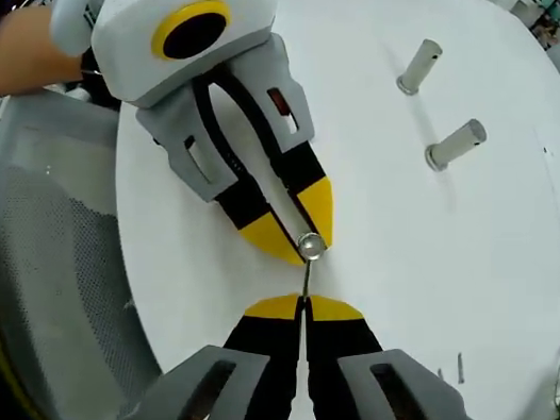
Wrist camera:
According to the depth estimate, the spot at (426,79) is 18 centimeters from the camera.
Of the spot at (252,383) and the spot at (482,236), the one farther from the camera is the spot at (482,236).
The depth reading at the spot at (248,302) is 17 centimeters.
